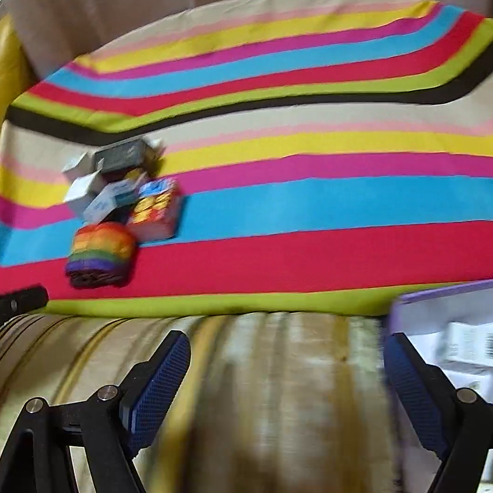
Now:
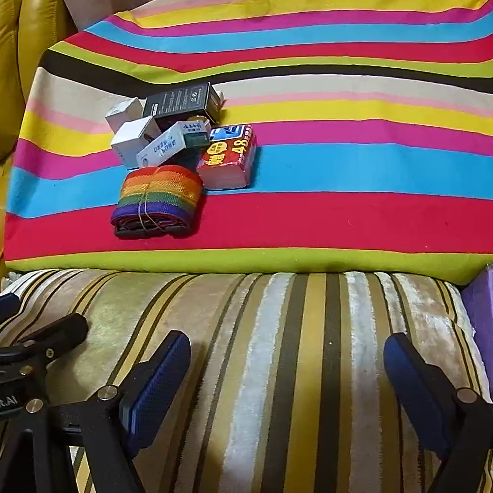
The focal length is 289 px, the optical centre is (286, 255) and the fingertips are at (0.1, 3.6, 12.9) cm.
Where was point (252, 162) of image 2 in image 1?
[178, 212]
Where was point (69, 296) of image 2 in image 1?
[31, 339]
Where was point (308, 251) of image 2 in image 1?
[214, 297]
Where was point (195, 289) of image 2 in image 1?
[117, 332]
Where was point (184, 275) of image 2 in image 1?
[116, 320]
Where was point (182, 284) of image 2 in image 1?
[112, 328]
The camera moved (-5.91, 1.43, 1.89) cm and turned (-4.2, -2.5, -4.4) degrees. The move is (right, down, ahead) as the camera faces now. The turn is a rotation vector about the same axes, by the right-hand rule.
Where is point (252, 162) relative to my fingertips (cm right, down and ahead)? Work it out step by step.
In image 1: (178, 212)
Lens distortion: too large to triangulate
Estimated depth ≈ 23.7 cm
Right of the camera ≈ -2.9 cm
Down from the camera ≈ -8.0 cm
Offset = (right, down, depth) - fingertips = (-2.9, -8.0, 23.7) - (0.1, 3.6, 12.9) = (-3.0, -11.6, 10.8) cm
Between the fingers? no
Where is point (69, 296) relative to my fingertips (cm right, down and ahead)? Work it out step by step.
In image 1: (31, 339)
Lens distortion: too large to triangulate
Estimated depth ≈ 15.9 cm
Right of the camera ≈ -15.2 cm
Down from the camera ≈ 2.9 cm
Offset = (right, down, depth) - fingertips = (-15.2, 2.9, 15.9) - (0.1, 3.6, 12.9) = (-15.3, -0.7, 3.0) cm
Between the fingers? no
